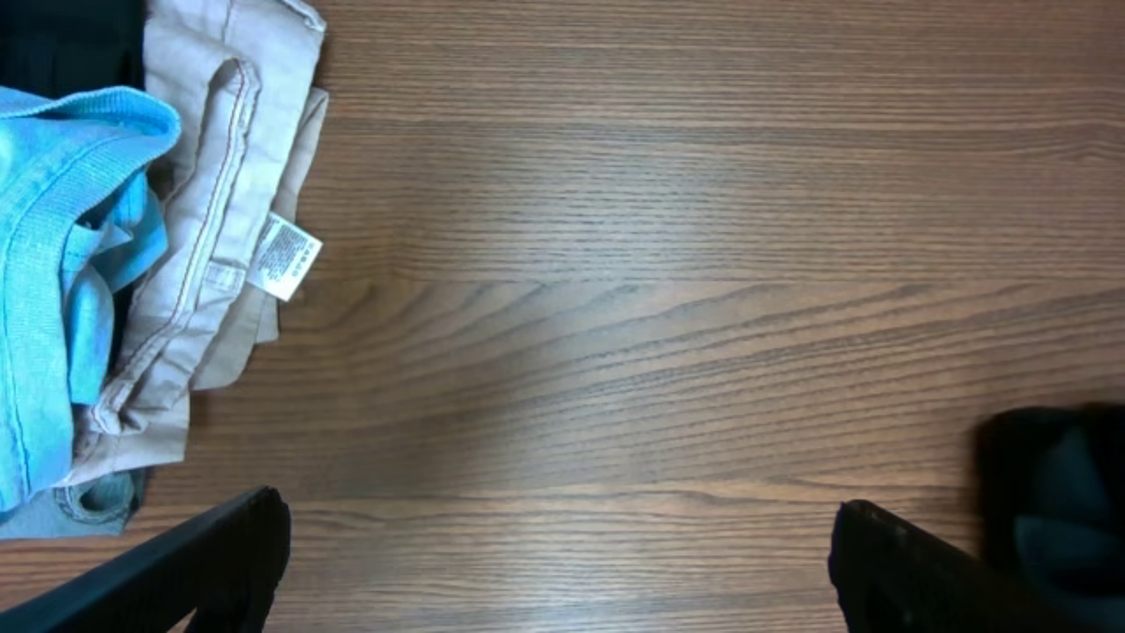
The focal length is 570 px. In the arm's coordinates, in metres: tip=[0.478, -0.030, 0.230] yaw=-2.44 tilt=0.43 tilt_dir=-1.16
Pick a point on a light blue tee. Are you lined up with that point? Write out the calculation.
Light blue tee: at (83, 139)
Where the gripper would land: (509, 358)
Gap right in the picture ≈ -0.143 m
Gap up in the picture ≈ 0.086 m
Picture right, in the arm's axes = (cos(yaw), sin(yaw)) = (cos(-2.44), sin(-2.44)) = (-0.764, -0.645)
Picture up, in the arm's axes = (-sin(yaw), cos(yaw)) = (0.645, -0.764)
Move = gap right × picture right + gap up × picture up = -0.143 × (-0.764, -0.645) + 0.086 × (0.645, -0.764) = (0.165, 0.027) m
New position = tip + move = (0.478, -0.030) + (0.165, 0.027) = (0.643, -0.003) m
Distance to move = √(0.165² + 0.027²) = 0.167 m
Lined up (within 0.02 m)? 0.167 ≥ 0.02, so no
